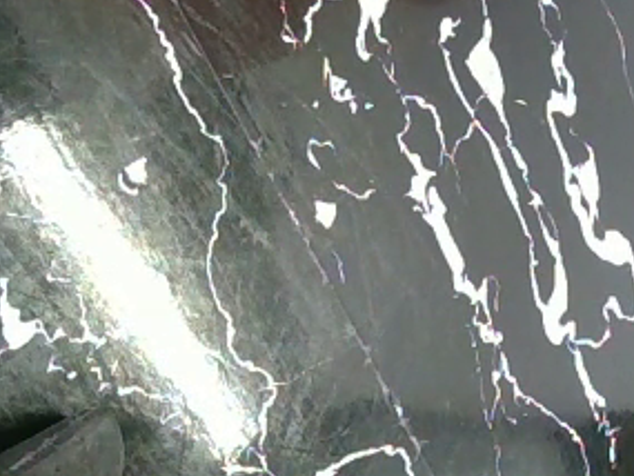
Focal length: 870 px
The point at (90, 423) is at a depth of 14.4 centimeters.
The camera sees the point at (390, 399) at a depth of 20.7 centimeters.
Between the point at (159, 448) and the point at (114, 216), the distance is 4.3 centimeters.
Of the point at (446, 105) and the point at (187, 310), the one nearer the lens is the point at (187, 310).
In this image, the depth of the point at (114, 216) is roughly 16.1 centimeters.
